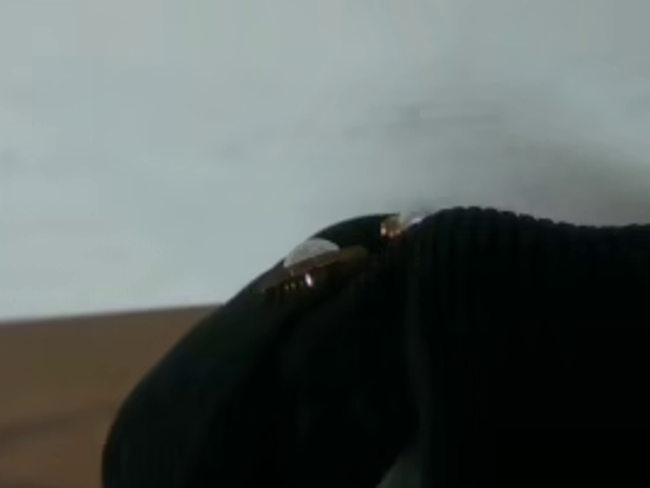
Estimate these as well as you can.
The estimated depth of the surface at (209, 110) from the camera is 42 cm.
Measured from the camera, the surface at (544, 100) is 38 cm away.
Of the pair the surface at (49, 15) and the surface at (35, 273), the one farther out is the surface at (35, 273).
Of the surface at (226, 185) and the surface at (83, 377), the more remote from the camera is the surface at (83, 377).
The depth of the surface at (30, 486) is 51 cm.
